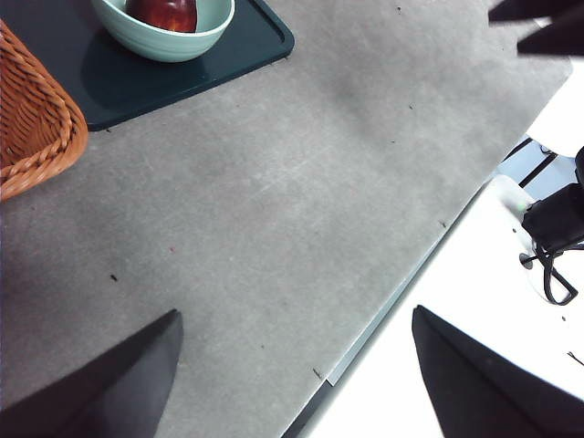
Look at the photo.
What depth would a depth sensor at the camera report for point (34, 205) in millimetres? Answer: 280
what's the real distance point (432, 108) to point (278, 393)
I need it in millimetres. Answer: 400
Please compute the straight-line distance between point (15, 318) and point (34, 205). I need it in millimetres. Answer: 76
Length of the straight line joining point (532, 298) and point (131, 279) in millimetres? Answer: 398
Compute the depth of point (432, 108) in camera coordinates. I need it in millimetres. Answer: 529
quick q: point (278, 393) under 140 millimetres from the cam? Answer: no
